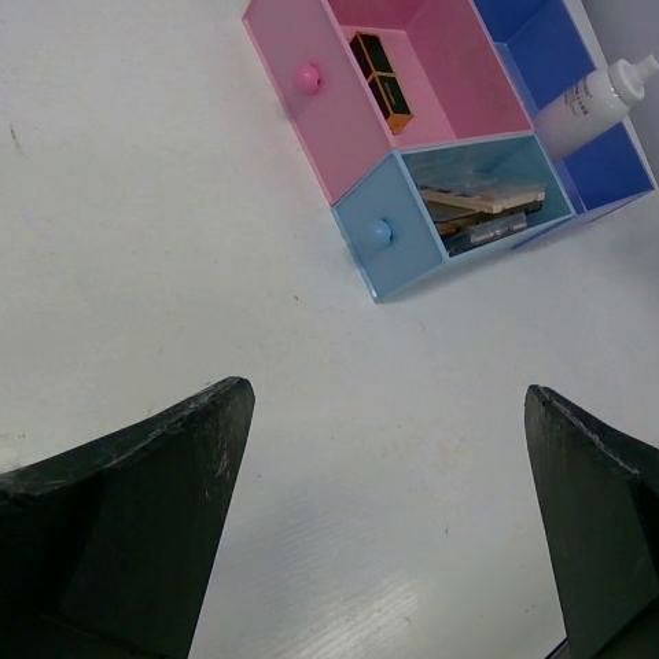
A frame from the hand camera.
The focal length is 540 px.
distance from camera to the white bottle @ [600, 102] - 0.408 m
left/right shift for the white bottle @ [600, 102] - Right 0.151 m
